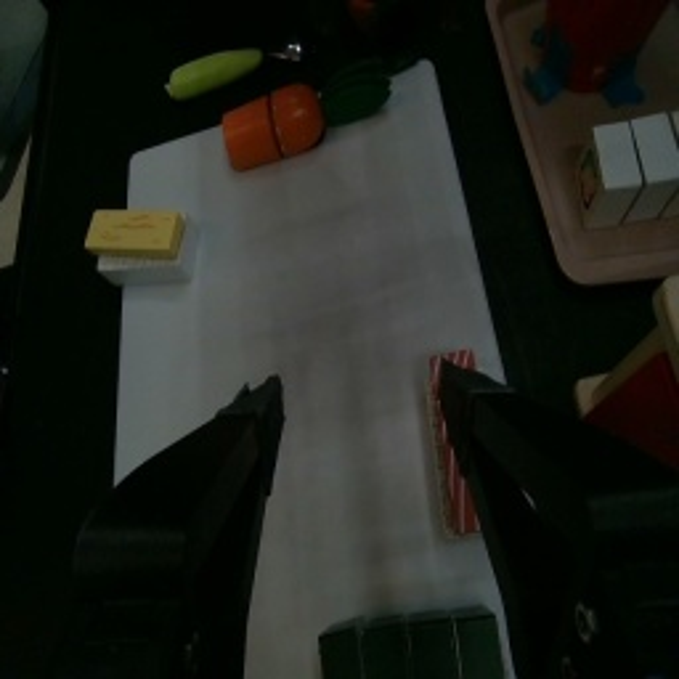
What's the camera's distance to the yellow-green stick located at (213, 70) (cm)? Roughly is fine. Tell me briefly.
The yellow-green stick located at (213, 70) appears at a camera distance of 35 centimetres.
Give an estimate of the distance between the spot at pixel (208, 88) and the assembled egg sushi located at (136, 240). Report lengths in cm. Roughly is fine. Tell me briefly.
Straight-line distance, the spot at pixel (208, 88) to the assembled egg sushi located at (136, 240): 14 centimetres.
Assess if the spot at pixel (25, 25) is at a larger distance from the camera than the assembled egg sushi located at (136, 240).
Yes
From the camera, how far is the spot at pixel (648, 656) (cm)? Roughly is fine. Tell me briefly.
In this image, the depth of the spot at pixel (648, 656) is roughly 6 centimetres.
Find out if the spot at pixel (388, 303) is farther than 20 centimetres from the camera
Yes
